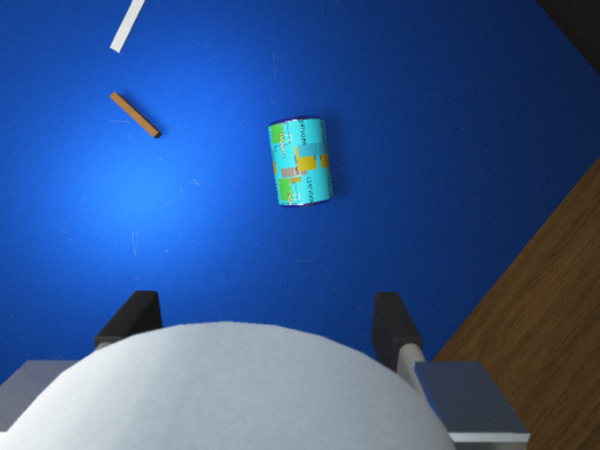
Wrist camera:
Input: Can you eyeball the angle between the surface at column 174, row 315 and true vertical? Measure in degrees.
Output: 90
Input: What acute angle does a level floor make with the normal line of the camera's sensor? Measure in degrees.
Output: 78
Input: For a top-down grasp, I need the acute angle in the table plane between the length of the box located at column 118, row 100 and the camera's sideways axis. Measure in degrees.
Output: 45
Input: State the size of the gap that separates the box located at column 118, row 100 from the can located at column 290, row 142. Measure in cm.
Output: 13.8
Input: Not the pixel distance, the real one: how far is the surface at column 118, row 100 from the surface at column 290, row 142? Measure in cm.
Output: 21.8
